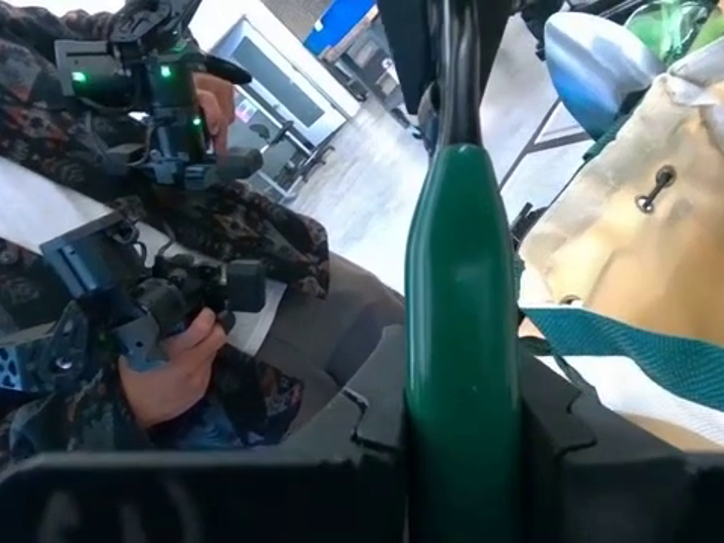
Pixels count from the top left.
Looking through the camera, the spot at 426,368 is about 2.7in away.
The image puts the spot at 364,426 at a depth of 2.5in.
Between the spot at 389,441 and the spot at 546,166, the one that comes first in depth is the spot at 389,441.
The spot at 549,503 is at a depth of 2.5in.
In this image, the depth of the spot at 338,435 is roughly 2.5in.
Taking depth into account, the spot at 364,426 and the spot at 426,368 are 0.5in apart.
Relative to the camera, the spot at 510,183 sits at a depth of 95.6in.
